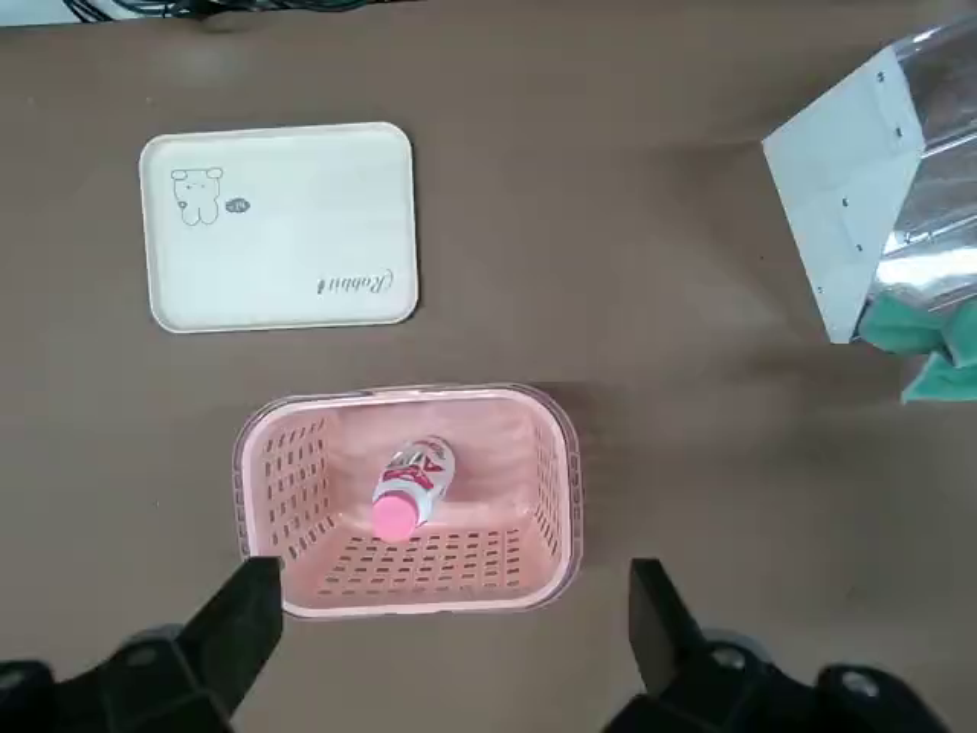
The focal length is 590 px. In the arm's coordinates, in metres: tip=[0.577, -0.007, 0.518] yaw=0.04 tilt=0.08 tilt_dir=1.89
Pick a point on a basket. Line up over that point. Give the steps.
Basket: pixel (564, 489)
Spot straight below the gripper: (502, 398)
Gap right in the image ≈ 0.056 m
Gap up in the image ≈ -0.061 m
Image right, in the arm's axes = (cos(yaw), sin(yaw)) = (cos(0.04), sin(0.04)) = (0.999, 0.040)
Image up, in the arm's axes = (-sin(yaw), cos(yaw)) = (-0.040, 0.999)
Move = gap right × image right + gap up × image up = 0.056 × (0.999, 0.040) + (-0.061) × (-0.040, 0.999) = (0.058, -0.059) m
New position = tip + move = (0.577, -0.007) + (0.058, -0.059) = (0.635, -0.066) m
Distance to move = √(0.058² + (-0.059)²) = 0.083 m
Lined up before moving (within 0.02 m)? 0.083 ≥ 0.02, so no
